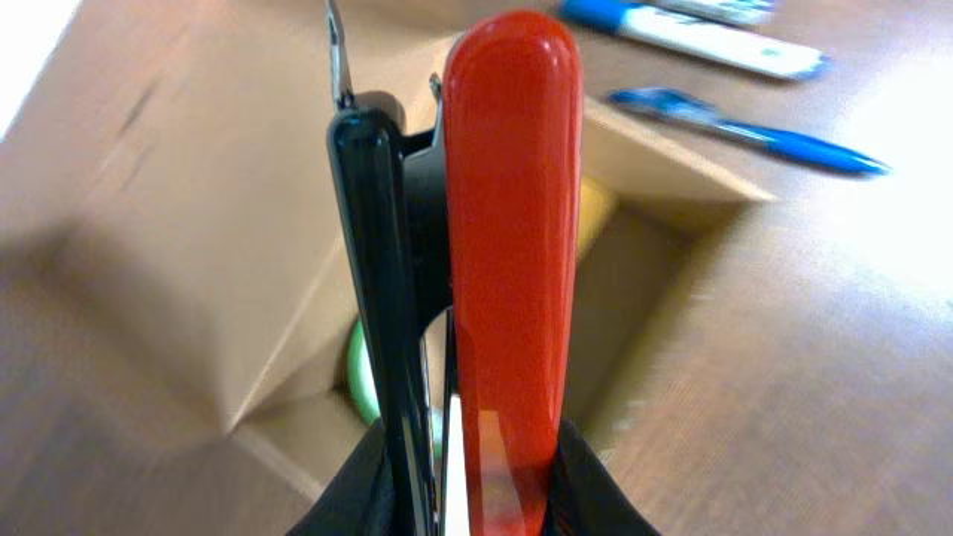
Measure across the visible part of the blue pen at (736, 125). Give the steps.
Actual size: about 14.6 cm
Edges: (619, 90), (888, 171)
Apparent size = sqrt((888 - 619)^2 + (171 - 90)^2) = 281 px
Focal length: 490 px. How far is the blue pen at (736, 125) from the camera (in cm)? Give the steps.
Depth = focal length * actual size / apparent size = 490 * 14.6 / 281 = 25.5 cm
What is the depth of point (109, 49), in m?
0.206
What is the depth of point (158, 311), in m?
0.217
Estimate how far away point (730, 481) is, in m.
0.258
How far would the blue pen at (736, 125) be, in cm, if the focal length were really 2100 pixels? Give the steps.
Depth = focal length * actual size / apparent size = 2100 * 14.6 / 281 = 109.1 cm
